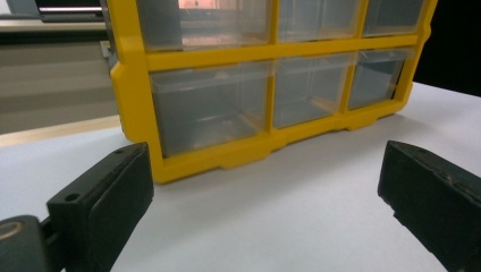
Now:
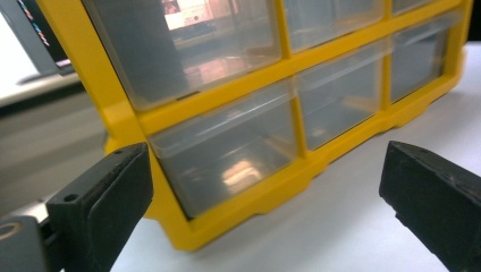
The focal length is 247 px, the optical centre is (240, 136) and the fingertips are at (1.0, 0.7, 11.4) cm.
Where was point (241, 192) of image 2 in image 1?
[210, 146]
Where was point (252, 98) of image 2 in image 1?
[238, 67]
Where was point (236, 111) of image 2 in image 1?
[223, 73]
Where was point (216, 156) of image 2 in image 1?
[196, 117]
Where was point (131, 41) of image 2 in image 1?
out of view
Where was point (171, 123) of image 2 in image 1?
[170, 67]
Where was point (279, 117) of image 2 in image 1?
[255, 97]
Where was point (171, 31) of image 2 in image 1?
out of view
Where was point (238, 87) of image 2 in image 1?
[229, 56]
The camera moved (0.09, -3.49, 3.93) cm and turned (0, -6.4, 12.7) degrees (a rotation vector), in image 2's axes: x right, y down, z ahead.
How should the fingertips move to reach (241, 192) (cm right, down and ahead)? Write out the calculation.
Same point in image 1: (210, 146)
Lens distortion: small
Without the rotation = (210, 146) rotated by (0, 6.4, -12.7) degrees = (240, 149)
Parallax in y = 149 − 192 = -43 px
Pixels from centre = 149 − 136 = 13 px
Depth = (focal length × move down − pixels from centre × move ahead) ÷ parallax = (247 × (-3.49) − 13 × 3.93) ÷ (-43) = (-862.03 − 51.09) ÷ (-43) = -913.12 ÷ (-43) = 21.2 cm
Right of the camera = (x − centre x) × depth ÷ focal length = (241 − 240) × 21.2 ÷ 247 = 0.1 cm
Down from the camera = (y − centre y) × depth ÷ focal length = (192 − 136) × 21.2 ÷ 247 = 4.8 cm
Offset = (right, down, depth) − fingertips = (0.1, 4.8, 21.2) − (1.0, 0.7, 11.4) = (-0.9, 4.1, 9.8) cm
Is that point where the fingertips would close? no
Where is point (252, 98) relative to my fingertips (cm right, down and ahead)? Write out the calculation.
Same point in image 1: (238, 67)
Lens distortion: small
Without the rotation = (238, 67) rotated by (0, 6.4, -12.7) degrees = (250, 66)
Parallax in y = 66 − 98 = -32 px
Pixels from centre = 66 − 136 = -70 px
Depth = (focal length × move down − pixels from centre × move ahead) ÷ parallax = (247 × (-3.49) − (-70) × 3.93) ÷ (-32) = (-862.03 − (-275.1)) ÷ (-32) = -586.93 ÷ (-32) = 18.3 cm
Right of the camera = (x − centre x) × depth ÷ focal length = (252 − 240) × 18.3 ÷ 247 = 0.9 cm
Down from the camera = (y − centre y) × depth ÷ focal length = (98 − 136) × 18.3 ÷ 247 = -2.8 cm
Offset = (right, down, depth) − fingertips = (0.9, -2.8, 18.3) − (1.0, 0.7, 11.4) = (-0.1, -3.5, 6.9) cm
Is that point where the fingertips would close? no
